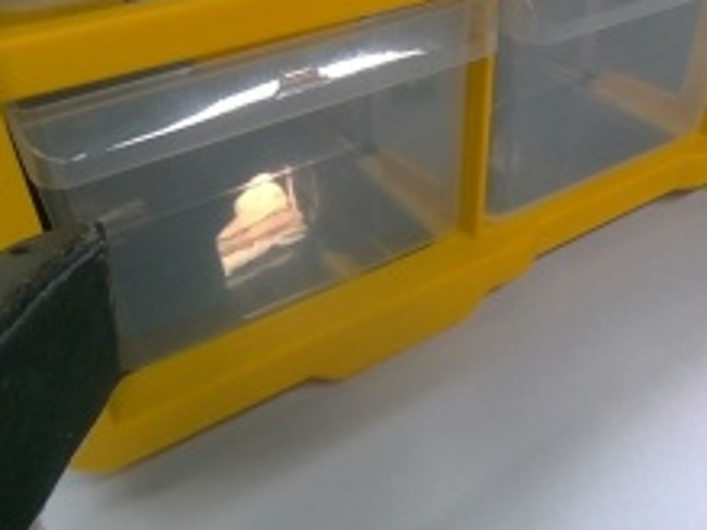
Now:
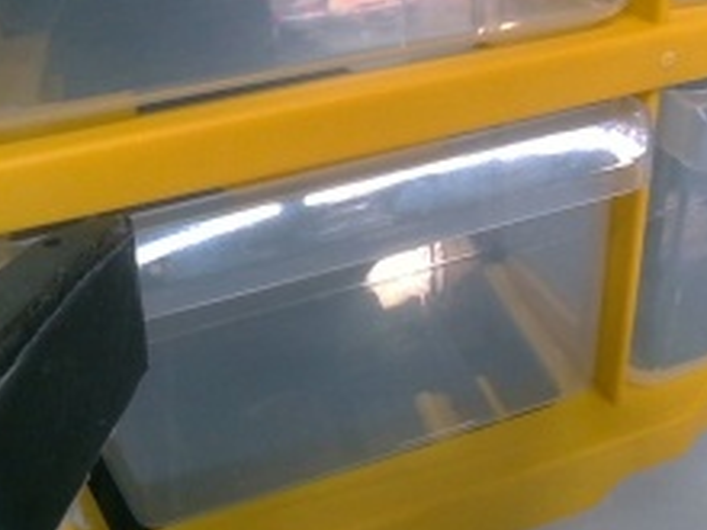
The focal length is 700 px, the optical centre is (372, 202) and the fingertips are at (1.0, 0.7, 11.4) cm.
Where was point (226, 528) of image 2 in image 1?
[188, 364]
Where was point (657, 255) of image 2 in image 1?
[500, 115]
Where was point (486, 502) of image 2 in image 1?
[388, 320]
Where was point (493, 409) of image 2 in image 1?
[385, 254]
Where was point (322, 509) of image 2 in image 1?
[261, 340]
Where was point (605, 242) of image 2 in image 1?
[463, 107]
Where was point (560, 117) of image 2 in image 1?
[431, 5]
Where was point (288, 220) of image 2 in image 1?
[242, 84]
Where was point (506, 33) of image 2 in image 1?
out of view
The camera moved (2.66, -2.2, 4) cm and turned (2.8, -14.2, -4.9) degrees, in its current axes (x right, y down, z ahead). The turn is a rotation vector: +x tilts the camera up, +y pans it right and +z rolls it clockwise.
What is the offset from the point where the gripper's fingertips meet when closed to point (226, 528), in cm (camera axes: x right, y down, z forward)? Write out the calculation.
Match in image 1: (188, 364)
Lens distortion: small
Without the rotation = (188, 364) rotated by (-2.8, 14.2, 4.9) degrees = (350, 385)
Shift in y = 385 - 528 = -143 px
Pixels from centre = 385 - 202 = 183 px
Depth = (focal length · move down - pixels from centre · move ahead) / shift = (700 · (-2.2) - 183 · 4) / (-143) = (-1540 - 732) / (-143) = -2272 / (-143) = 15.9 cm
Right of the camera = (x - centre x) · depth / focal length = (226 - 372) · 15.9 / 700 = -3.3 cm
Down from the camera = (y - centre y) · depth / focal length = (528 - 202) · 15.9 / 700 = 7.4 cm
Offset = (right, down, depth) - fingertips = (-3.3, 7.4, 15.9) - (1.0, 0.7, 11.4) = (-4.3, 6.7, 4.5) cm
Would closing now pinch that exact spot? no
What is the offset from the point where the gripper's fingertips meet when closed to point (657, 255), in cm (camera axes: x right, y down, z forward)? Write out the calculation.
Match in image 1: (500, 115)
Lens distortion: small
Without the rotation = (500, 115) rotated by (-2.8, 14.2, 4.9) degrees = (697, 164)
Shift in y = 164 - 255 = -91 px
Pixels from centre = 164 - 202 = -38 px
Depth = (focal length · move down - pixels from centre · move ahead) / shift = (700 · (-2.2) - (-38) · 4) / (-91) = (-1540 - (-152)) / (-91) = -1388 / (-91) = 15.3 cm
Right of the camera = (x - centre x) · depth / focal length = (657 - 372) · 15.3 / 700 = 6.2 cm
Down from the camera = (y - centre y) · depth / focal length = (255 - 202) · 15.3 / 700 = 1.2 cm
Offset = (right, down, depth) - fingertips = (6.2, 1.2, 15.3) - (1.0, 0.7, 11.4) = (5.2, 0.5, 3.9) cm
Would closing now pinch that exact spot? no
